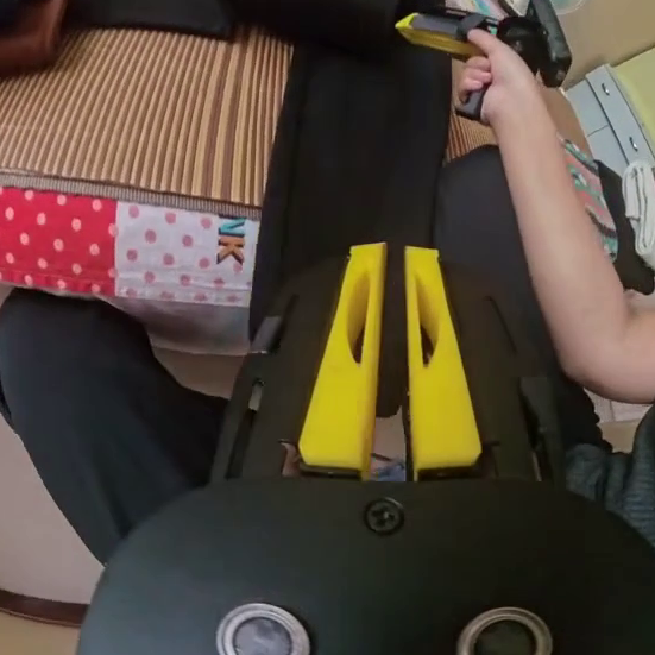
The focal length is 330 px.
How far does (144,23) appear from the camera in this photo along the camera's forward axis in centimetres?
21.4

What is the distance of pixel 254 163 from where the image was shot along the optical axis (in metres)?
0.27

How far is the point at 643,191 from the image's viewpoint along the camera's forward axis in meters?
0.57

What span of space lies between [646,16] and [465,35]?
7.758ft

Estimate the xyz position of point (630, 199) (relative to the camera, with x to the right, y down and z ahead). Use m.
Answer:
(0.809, -0.312, 0.598)

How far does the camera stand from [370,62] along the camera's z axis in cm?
31.4

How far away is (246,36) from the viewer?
0.903 ft

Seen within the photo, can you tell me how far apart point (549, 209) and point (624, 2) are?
230.5 centimetres

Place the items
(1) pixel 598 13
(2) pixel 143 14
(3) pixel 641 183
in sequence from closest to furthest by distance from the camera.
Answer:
1. (2) pixel 143 14
2. (3) pixel 641 183
3. (1) pixel 598 13

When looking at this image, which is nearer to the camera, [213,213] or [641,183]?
[213,213]

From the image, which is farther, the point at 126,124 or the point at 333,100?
the point at 333,100

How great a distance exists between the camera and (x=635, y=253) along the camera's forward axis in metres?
0.59

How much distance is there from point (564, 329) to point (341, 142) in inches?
11.25

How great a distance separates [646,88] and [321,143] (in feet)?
8.45

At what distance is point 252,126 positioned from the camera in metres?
0.27

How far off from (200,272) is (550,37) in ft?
1.36

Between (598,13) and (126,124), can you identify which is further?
(598,13)

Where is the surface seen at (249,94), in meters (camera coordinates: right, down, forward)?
(-0.088, -0.218, 0.272)

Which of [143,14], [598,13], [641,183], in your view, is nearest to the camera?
[143,14]

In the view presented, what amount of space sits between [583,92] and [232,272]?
8.691ft

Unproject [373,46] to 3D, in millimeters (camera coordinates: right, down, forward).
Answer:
(39, -323, 296)

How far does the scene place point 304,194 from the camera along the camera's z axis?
28.3 centimetres

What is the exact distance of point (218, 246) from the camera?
258 mm
